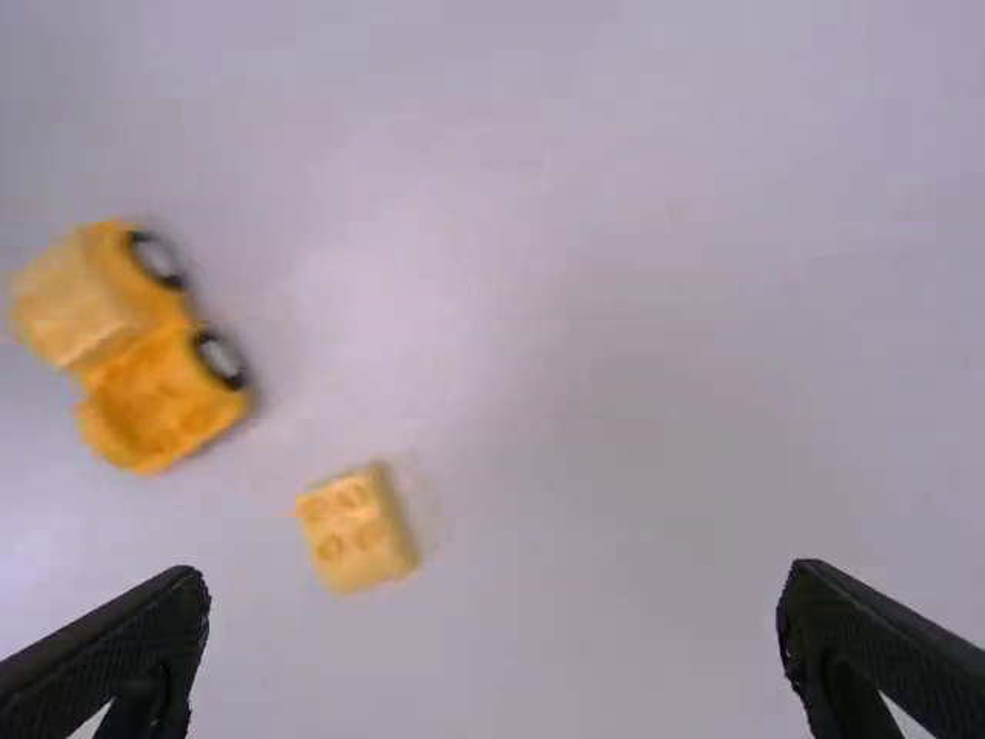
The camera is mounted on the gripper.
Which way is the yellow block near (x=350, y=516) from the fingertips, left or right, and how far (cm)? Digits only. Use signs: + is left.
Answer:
+5.7
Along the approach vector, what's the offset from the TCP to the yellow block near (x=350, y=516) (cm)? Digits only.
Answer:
11.6
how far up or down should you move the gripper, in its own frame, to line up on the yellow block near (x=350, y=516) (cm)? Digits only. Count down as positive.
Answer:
+7.7
